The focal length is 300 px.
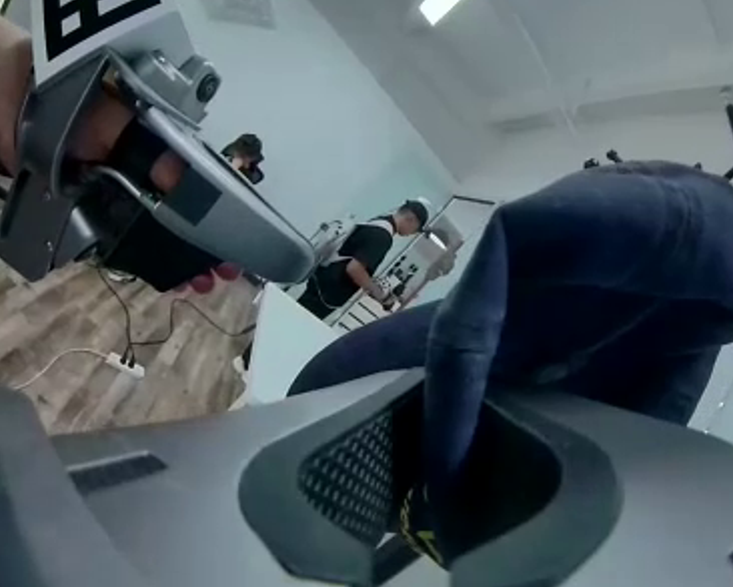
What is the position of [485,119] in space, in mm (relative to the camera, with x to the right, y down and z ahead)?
(1253, -1903, 2775)

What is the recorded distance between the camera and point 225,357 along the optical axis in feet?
6.019

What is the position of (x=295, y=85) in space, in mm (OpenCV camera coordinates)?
(-741, -1846, 2410)

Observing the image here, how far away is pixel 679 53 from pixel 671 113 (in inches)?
19.25

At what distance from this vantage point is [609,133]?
1.634m

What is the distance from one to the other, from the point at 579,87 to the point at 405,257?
229.2 cm

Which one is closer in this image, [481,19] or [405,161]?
[481,19]

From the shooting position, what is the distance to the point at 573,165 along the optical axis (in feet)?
5.983

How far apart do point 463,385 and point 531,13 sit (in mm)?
2695

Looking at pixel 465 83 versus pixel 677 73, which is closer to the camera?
pixel 677 73

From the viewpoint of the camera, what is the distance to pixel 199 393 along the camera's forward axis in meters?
1.479

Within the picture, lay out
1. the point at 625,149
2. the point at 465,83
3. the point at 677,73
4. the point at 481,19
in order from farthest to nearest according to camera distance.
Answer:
the point at 465,83 → the point at 481,19 → the point at 625,149 → the point at 677,73

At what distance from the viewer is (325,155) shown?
2722mm

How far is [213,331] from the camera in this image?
6.343ft

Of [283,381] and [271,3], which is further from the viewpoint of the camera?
[271,3]

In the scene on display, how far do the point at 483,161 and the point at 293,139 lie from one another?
2.015m

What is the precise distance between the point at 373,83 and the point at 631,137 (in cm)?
240.2

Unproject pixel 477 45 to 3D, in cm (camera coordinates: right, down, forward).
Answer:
(91.9, -225.6, 205.0)

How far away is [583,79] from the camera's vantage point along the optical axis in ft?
5.184

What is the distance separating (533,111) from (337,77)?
189.8 centimetres

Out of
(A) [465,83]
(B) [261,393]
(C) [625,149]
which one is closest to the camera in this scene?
(B) [261,393]

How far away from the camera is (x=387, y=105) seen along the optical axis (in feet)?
8.782

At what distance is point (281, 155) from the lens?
103.15 inches
